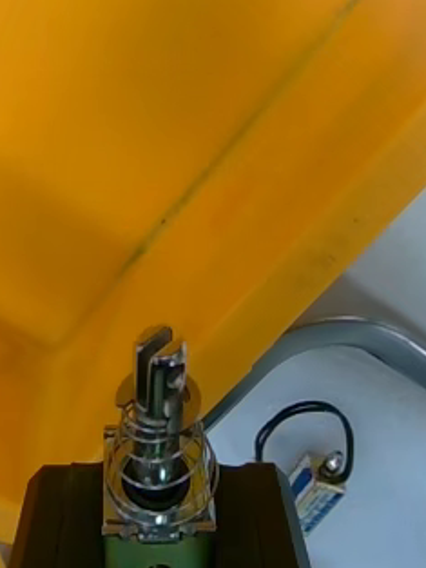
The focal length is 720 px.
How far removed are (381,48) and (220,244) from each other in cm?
7.0

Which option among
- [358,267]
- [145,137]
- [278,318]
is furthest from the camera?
[358,267]

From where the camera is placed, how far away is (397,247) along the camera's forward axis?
25.7 cm

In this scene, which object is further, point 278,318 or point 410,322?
point 410,322

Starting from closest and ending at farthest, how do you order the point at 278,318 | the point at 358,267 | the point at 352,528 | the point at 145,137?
the point at 278,318, the point at 145,137, the point at 358,267, the point at 352,528

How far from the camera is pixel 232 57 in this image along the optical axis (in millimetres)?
212

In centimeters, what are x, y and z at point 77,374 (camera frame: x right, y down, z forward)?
(-4.5, 2.9, 24.1)

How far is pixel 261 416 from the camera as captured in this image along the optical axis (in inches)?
11.34

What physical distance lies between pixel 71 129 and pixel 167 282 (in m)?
0.057

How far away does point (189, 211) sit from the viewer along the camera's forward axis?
23.7cm

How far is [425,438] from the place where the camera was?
0.989 feet

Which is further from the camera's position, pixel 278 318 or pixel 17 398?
pixel 17 398

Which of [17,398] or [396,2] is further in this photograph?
[17,398]

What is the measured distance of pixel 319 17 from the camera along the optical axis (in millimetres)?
207

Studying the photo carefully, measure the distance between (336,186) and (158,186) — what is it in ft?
0.265

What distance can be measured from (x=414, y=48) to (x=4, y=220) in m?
0.141

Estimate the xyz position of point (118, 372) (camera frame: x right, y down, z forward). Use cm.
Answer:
(-2.8, 2.6, 21.8)

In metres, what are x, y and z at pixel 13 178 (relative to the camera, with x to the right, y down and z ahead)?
(-0.065, -0.034, 0.228)

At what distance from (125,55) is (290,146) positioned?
0.058m

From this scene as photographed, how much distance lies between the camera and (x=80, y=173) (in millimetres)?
230

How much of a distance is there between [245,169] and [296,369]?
9.0cm

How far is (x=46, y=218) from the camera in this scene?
0.779 feet

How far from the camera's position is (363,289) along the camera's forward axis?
0.265 meters
